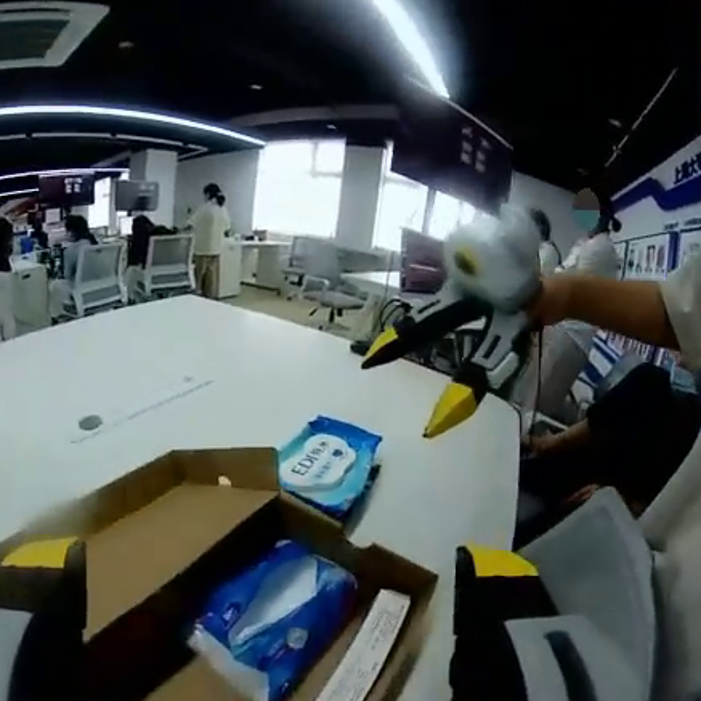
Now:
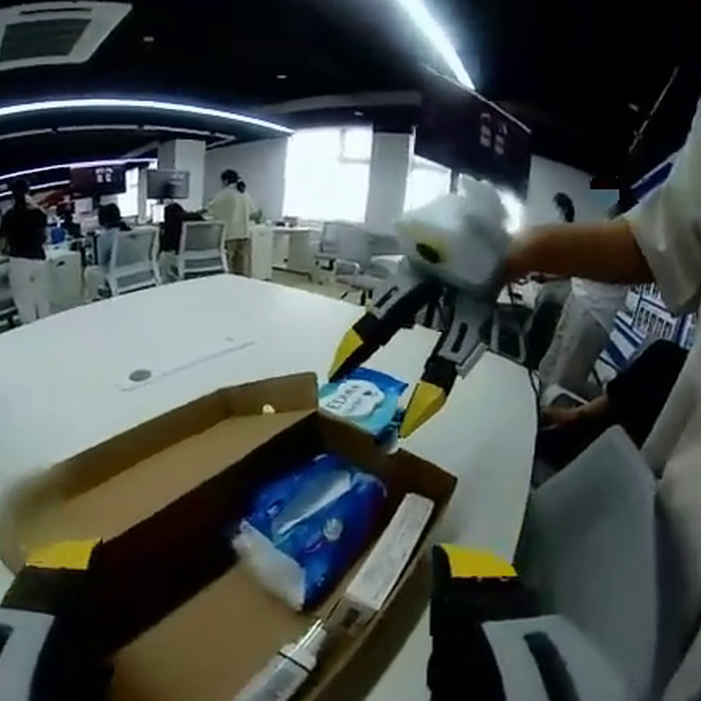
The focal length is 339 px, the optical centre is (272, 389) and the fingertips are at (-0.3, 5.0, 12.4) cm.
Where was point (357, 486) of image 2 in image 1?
[325, 587]
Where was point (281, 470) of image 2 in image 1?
[238, 563]
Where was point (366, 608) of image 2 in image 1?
out of view
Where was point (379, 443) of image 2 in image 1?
[349, 517]
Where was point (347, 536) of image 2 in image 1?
[312, 642]
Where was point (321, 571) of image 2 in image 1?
[285, 677]
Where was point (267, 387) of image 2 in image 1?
[222, 457]
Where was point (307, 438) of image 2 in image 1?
[267, 523]
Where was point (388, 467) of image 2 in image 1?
[360, 560]
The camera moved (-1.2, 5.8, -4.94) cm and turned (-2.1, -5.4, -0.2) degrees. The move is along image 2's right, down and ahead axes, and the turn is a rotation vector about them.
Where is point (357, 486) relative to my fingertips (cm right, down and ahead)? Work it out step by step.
Match in image 1: (325, 587)
Lens distortion: too large to triangulate
Estimated depth ≈ 27.1 cm
Right of the camera ≈ 7.2 cm
Down from the camera ≈ 8.2 cm
Offset = (right, down, depth) − fingertips = (7.2, 8.2, 27.1) − (-0.3, 5.0, 12.4) = (7.5, 3.2, 14.7) cm
Between the fingers? no
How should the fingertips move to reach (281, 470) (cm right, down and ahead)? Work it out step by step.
Match in image 1: (238, 563)
Lens distortion: too large to triangulate
Estimated depth ≈ 30.9 cm
Right of the camera = (x − centre x) × depth ÷ focal length = (281 − 272) × 30.9 ÷ 339 = 0.8 cm
Down from the camera = (y − centre y) × depth ÷ focal length = (470 − 389) × 30.9 ÷ 339 = 7.4 cm
Offset = (right, down, depth) − fingertips = (0.8, 7.4, 30.9) − (-0.3, 5.0, 12.4) = (1.1, 2.4, 18.5) cm
Between the fingers? no
